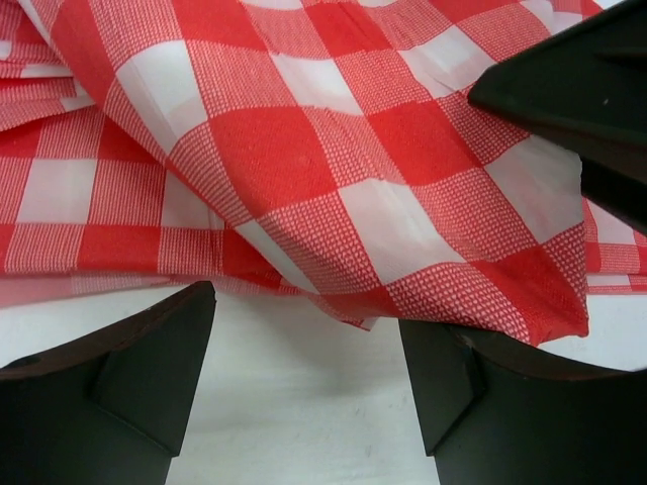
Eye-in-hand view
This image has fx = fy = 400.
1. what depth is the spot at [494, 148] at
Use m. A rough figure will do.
0.13 metres
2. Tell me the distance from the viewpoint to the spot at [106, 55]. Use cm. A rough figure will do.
13 centimetres
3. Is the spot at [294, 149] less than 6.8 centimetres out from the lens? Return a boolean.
false
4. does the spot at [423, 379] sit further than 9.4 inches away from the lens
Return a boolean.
false
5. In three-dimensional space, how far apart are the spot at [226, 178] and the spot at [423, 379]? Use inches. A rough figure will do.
3 inches
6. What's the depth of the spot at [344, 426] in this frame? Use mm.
172 millimetres
